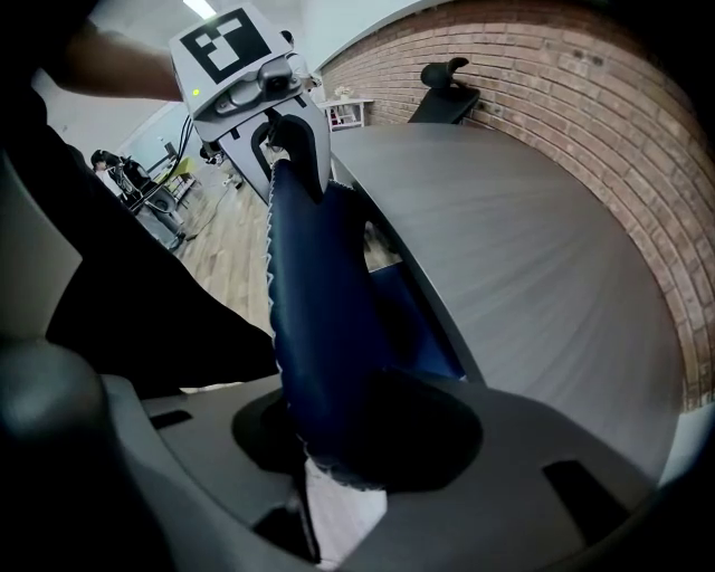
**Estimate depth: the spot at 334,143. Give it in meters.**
0.329 m.

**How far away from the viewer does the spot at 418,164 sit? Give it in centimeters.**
Looks like 23.3 cm.

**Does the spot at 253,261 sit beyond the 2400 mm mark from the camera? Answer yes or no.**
no

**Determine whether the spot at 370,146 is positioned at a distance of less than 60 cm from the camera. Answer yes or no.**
yes

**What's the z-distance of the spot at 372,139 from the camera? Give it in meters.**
It's 0.325 m away.

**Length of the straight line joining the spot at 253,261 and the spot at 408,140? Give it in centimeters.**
Estimated: 128.9 cm.

